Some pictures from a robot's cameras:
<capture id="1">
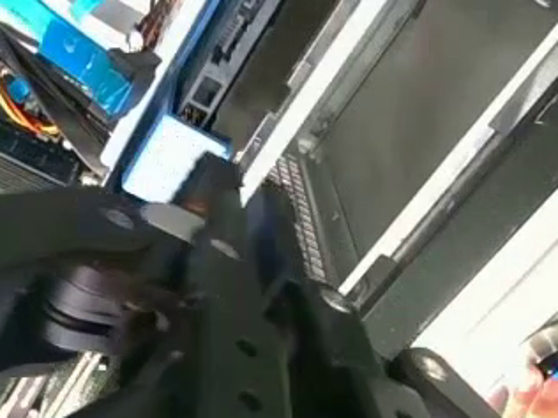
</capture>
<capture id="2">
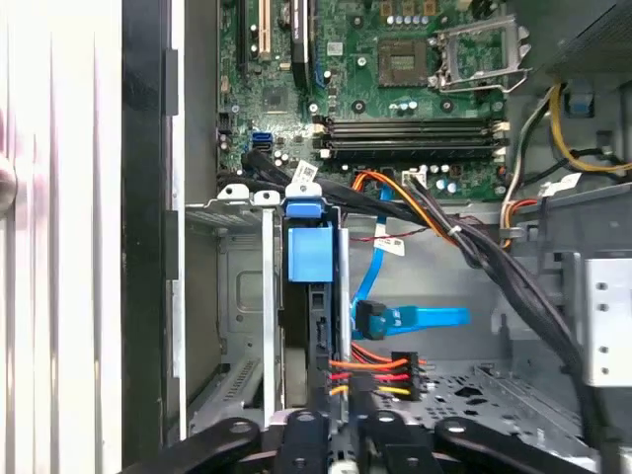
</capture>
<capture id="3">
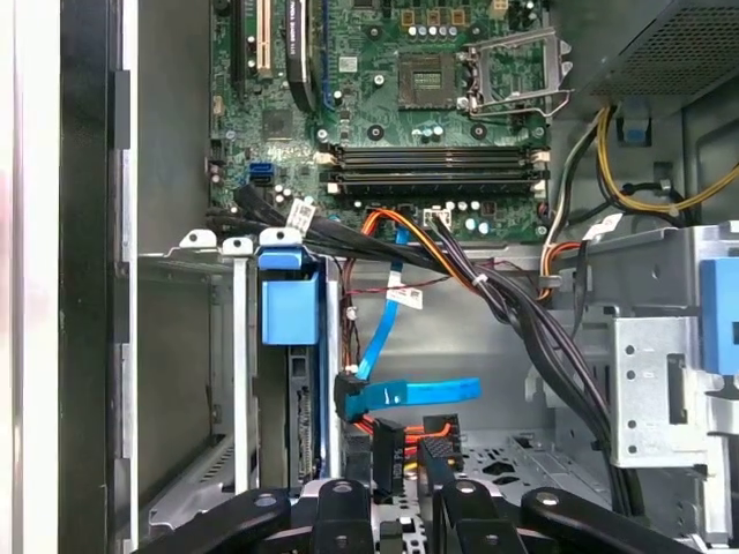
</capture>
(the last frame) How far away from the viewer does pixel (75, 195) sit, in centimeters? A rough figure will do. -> Roughly 17 centimeters
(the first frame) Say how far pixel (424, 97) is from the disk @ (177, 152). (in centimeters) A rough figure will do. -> Roughly 12 centimeters
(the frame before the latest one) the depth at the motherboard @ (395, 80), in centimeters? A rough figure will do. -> Roughly 33 centimeters
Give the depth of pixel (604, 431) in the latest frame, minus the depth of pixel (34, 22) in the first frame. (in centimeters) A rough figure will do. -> 6 centimeters
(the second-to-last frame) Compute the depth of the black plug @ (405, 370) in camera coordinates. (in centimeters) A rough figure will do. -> Roughly 20 centimeters
